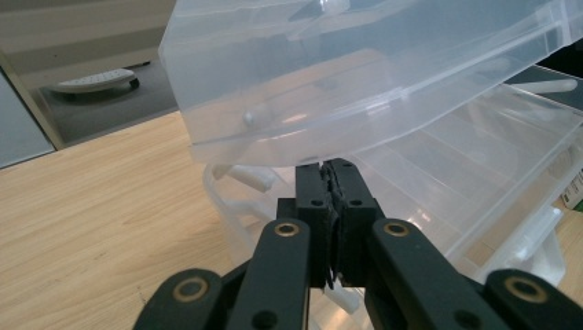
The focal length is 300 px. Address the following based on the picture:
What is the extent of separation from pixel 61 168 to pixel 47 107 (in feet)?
4.709

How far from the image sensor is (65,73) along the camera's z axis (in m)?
1.146

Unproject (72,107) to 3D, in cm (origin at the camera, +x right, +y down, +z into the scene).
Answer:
(-119.0, -30.5, 160.1)

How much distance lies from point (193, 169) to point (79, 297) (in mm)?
176

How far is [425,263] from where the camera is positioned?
2.38 inches

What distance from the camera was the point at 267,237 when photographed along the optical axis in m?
0.070

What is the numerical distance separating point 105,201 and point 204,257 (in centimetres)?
14.7

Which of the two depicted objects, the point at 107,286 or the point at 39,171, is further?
the point at 39,171

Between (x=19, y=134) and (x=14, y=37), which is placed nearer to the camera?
(x=14, y=37)

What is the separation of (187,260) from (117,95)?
1757 mm

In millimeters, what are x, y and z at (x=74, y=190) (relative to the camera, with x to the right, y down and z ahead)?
(-257, 31, 350)

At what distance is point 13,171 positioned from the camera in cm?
37.3

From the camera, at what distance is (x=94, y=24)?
112.5 cm

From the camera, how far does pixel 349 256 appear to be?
8.2cm

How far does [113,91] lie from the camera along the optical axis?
5.724 feet

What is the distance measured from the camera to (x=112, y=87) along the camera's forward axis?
1674 millimetres

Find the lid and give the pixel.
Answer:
(358,76)

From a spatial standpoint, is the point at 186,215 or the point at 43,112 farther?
the point at 43,112
